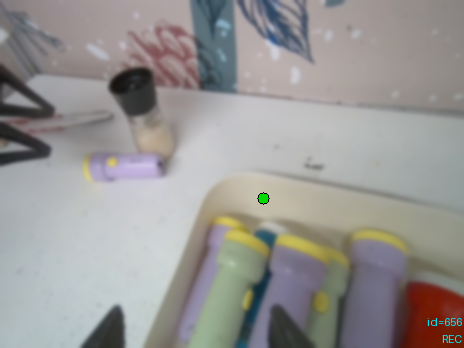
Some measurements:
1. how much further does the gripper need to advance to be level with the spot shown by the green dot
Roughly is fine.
18 cm
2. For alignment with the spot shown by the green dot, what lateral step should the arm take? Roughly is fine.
Right 8 cm
